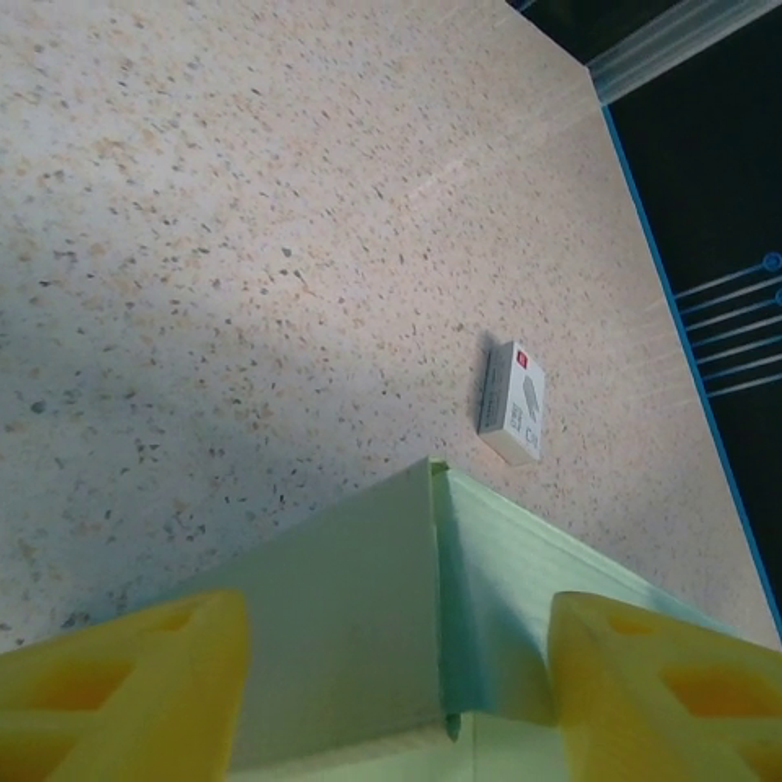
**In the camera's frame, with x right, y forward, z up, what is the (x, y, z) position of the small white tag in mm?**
[60, 303, -5]

